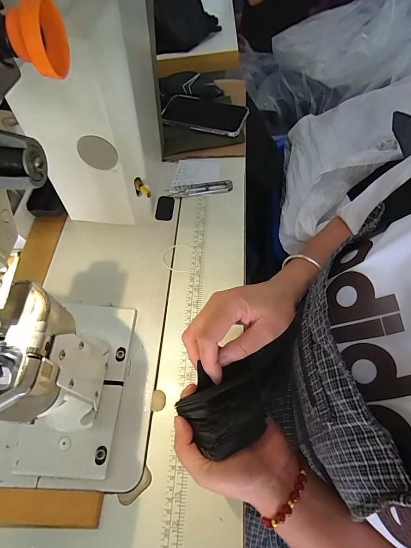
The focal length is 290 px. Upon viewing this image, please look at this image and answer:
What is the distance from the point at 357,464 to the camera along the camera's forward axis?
0.621ft

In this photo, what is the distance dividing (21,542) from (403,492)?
14.44 inches

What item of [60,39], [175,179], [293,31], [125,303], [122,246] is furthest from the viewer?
[293,31]

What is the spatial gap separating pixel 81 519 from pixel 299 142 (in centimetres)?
72.2

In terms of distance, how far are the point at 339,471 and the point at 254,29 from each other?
1.272m

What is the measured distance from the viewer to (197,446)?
25.1 cm

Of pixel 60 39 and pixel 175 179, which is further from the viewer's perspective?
pixel 175 179

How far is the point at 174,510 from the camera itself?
0.296 meters

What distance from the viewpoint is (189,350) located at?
272mm

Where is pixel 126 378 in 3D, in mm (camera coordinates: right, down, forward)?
(-100, 133, 367)

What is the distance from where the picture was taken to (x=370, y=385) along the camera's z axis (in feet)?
0.667

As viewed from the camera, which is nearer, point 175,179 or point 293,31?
point 175,179

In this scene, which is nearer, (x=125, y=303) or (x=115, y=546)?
(x=115, y=546)

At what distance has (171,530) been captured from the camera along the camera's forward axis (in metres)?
0.288

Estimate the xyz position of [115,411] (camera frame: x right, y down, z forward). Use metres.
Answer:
(-0.107, 0.164, 0.345)

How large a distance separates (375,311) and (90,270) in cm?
37.8

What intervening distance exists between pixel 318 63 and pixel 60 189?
80.4 centimetres

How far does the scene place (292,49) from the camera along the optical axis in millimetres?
819

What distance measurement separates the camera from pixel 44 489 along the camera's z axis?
0.309 meters

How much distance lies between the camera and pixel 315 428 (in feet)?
0.788

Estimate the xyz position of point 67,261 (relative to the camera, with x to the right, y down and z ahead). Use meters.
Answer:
(-0.203, -0.017, 0.443)

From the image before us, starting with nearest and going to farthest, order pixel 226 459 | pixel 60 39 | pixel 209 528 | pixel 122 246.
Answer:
1. pixel 60 39
2. pixel 226 459
3. pixel 209 528
4. pixel 122 246

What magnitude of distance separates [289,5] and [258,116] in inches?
17.12
